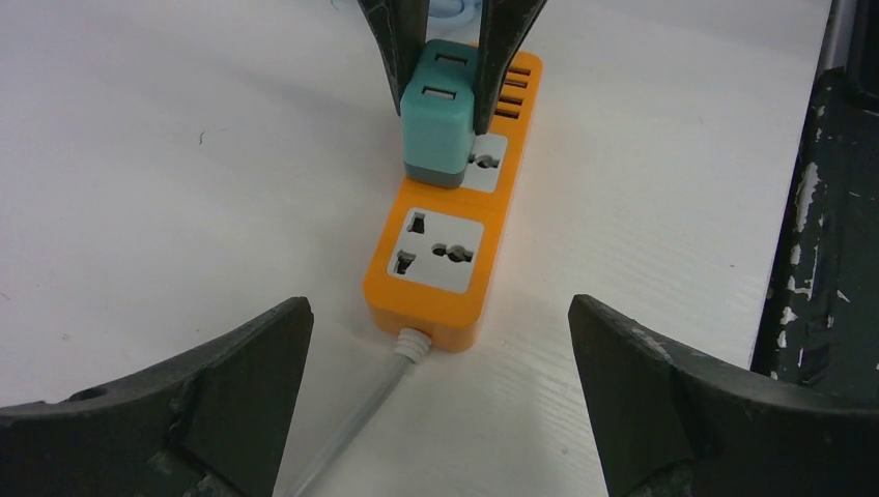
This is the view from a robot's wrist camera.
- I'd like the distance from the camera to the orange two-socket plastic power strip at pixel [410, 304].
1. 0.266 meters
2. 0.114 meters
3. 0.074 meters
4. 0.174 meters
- 4.
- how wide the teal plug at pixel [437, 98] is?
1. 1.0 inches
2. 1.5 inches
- 1.
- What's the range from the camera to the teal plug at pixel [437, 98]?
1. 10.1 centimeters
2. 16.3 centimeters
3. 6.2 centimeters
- 2.
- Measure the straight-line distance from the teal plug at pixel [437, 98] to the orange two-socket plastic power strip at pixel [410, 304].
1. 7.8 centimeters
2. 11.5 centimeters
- 1.
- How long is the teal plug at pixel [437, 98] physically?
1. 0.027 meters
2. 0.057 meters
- 2.
